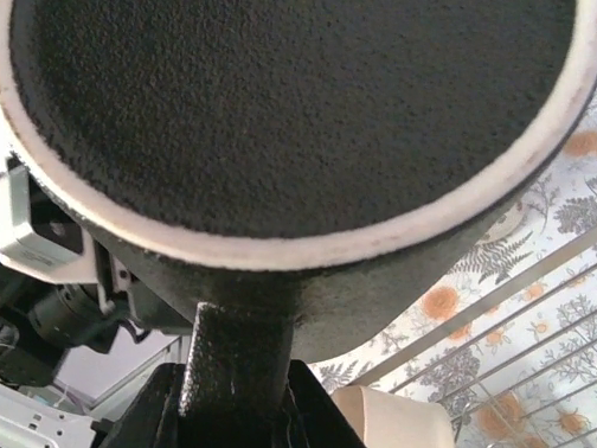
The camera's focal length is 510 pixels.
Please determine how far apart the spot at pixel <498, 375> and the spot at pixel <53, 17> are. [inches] Around 19.8 in, point to point.
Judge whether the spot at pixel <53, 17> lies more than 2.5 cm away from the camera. Yes.
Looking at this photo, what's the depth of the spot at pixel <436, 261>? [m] It's roughly 0.064 m from the lens.
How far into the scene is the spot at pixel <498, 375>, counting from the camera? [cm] The spot at pixel <498, 375> sits about 49.1 cm away.
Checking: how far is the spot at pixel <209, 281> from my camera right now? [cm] The depth is 5.9 cm.
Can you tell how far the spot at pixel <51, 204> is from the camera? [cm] Roughly 23.8 cm from the viewpoint.
